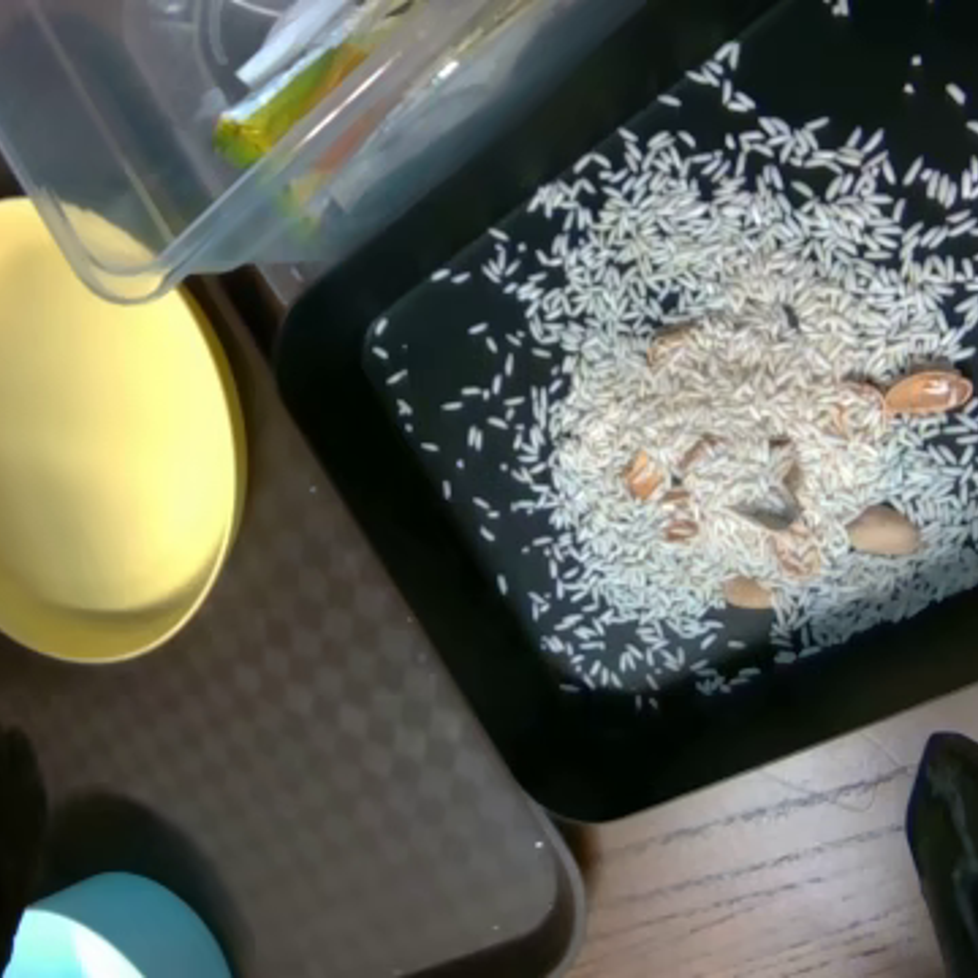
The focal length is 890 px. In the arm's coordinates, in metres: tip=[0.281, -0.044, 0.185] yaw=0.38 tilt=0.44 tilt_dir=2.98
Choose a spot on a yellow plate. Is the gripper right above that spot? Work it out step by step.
Yellow plate: pixel (66, 425)
Where the gripper would land: (704, 482)
Gap right in the image: about -0.257 m
Gap up in the image: about 0.003 m
Image right, in the arm's axes = (cos(yaw), sin(yaw)) = (cos(0.38), sin(0.38)) = (0.929, 0.371)
Image up, in the arm's axes = (-sin(yaw), cos(yaw)) = (-0.371, 0.929)
Move = gap right * image right + gap up * image up = -0.257 * (0.929, 0.371) + 0.003 * (-0.371, 0.929) = (-0.240, -0.093) m
New position = tip + move = (0.281, -0.044) + (-0.240, -0.093) = (0.041, -0.137) m
Length of the move = sqrt((-0.240)^2 + (-0.093)^2) = 0.257 m
Lined up (within 0.02 m)? 0.257 >= 0.02, so no
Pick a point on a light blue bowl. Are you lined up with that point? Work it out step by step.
Light blue bowl: pixel (112, 927)
Where the gripper would land: (704, 482)
Gap right in the image: about -0.222 m
Gap up in the image: about -0.200 m
Image right, in the arm's axes = (cos(yaw), sin(yaw)) = (cos(0.38), sin(0.38)) = (0.929, 0.371)
Image up, in the arm's axes = (-sin(yaw), cos(yaw)) = (-0.371, 0.929)
Move = gap right * image right + gap up * image up = -0.222 * (0.929, 0.371) + (-0.200) * (-0.371, 0.929) = (-0.132, -0.268) m
New position = tip + move = (0.281, -0.044) + (-0.132, -0.268) = (0.149, -0.312) m
Length of the move = sqrt((-0.132)^2 + (-0.268)^2) = 0.299 m
Lined up (within 0.02 m)? 0.299 >= 0.02, so no
